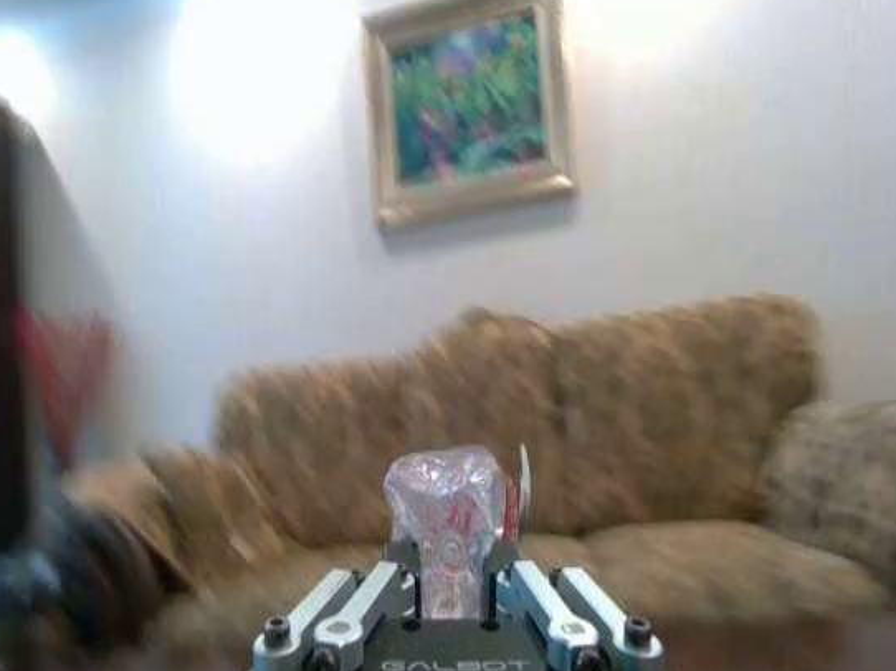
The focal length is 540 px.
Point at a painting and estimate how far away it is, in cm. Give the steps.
Pixel: (465, 66)
Edges: (370, 109), (563, 95)
Span in pixels = sqrt((563 - 370)^2 + (109 - 95)^2) = 194 px
True span ≈ 75.7 cm
Depth = focal length * true span / span in pixels = 540 * 75.7 / 194 = 210.7 cm
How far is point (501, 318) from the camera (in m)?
2.00
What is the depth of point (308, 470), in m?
1.86
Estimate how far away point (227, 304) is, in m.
2.33
